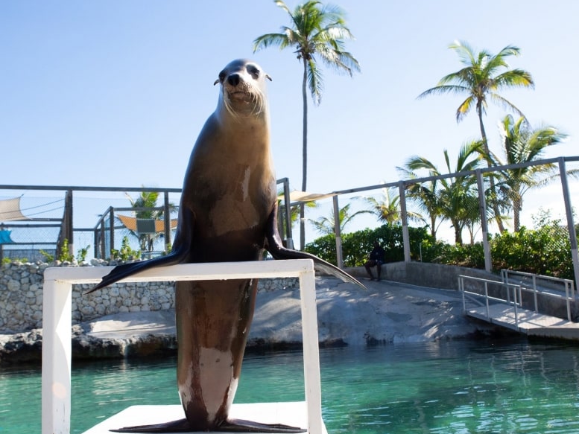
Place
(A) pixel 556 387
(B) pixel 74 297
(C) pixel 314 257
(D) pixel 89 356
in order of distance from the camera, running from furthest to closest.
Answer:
(B) pixel 74 297 → (D) pixel 89 356 → (A) pixel 556 387 → (C) pixel 314 257

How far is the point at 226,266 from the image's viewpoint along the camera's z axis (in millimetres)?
2506

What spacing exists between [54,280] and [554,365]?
7945 millimetres

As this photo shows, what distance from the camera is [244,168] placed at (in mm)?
3096

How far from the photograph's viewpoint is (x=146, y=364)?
1099 cm

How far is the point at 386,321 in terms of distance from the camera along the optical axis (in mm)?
13509

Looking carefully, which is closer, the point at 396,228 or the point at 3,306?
the point at 3,306

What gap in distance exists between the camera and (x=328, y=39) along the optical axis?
2425 centimetres

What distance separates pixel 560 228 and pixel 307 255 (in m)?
14.6

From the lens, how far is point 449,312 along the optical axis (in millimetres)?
13881

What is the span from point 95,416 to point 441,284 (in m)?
12.0

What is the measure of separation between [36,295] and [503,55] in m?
21.1

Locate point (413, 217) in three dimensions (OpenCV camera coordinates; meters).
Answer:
(5.40, 0.04, 25.73)

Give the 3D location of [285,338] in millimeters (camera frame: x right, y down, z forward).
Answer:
(-98, 2614, 12545)

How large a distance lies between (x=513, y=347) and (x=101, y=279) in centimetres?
1011

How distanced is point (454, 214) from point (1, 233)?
16.3 m

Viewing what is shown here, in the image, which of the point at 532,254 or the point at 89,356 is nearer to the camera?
the point at 89,356

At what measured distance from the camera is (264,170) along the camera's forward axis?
3.17m

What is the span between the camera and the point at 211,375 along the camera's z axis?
324 centimetres

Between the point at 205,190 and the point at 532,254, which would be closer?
the point at 205,190

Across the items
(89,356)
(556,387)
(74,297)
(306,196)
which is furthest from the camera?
(306,196)

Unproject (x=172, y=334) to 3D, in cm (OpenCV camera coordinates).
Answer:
(-247, 248, 1223)

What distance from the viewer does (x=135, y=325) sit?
1299 cm
